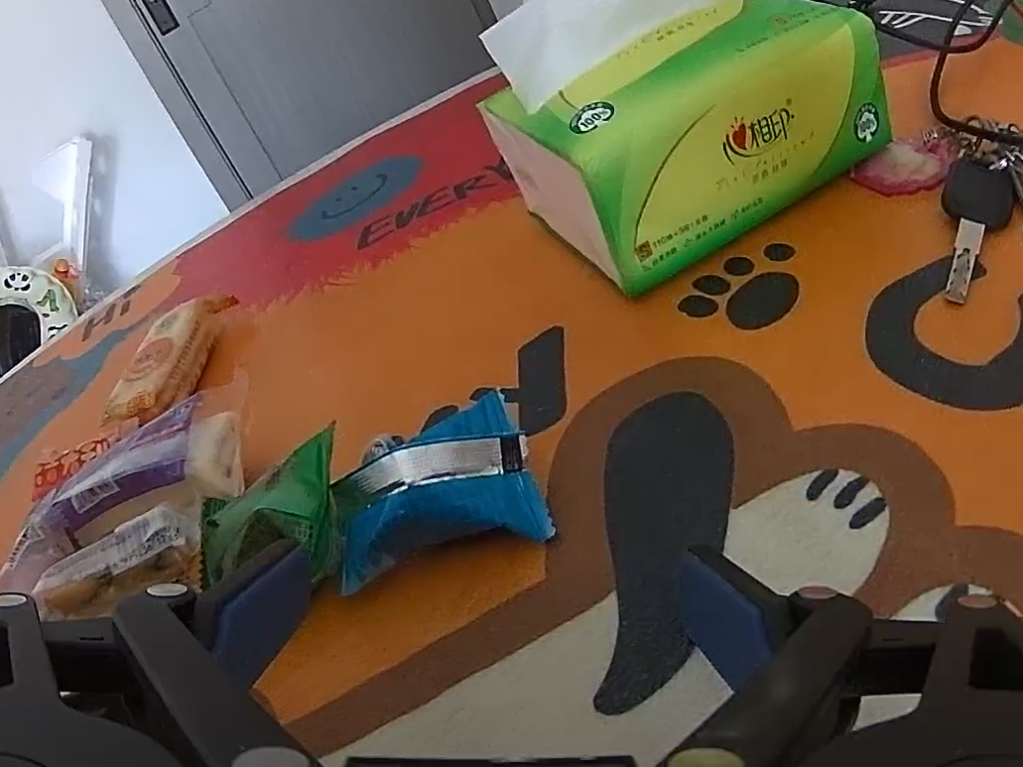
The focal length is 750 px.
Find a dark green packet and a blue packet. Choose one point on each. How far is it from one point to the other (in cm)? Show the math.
Dark green packet: at (290, 499), depth: about 18.9 cm
Blue packet: at (460, 481), depth: about 18.3 cm
Gap in the image plane: about 4.6 cm
Depth gap = 18.9 - 18.3 = 0.6 cm
Total distance = sqrt(gap in the image plane^2 + depth gap^2) = sqrt(4.6^2 + 0.6^2) = 4.6 cm
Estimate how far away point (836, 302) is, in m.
0.20
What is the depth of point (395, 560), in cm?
18.8
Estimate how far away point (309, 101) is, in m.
1.76
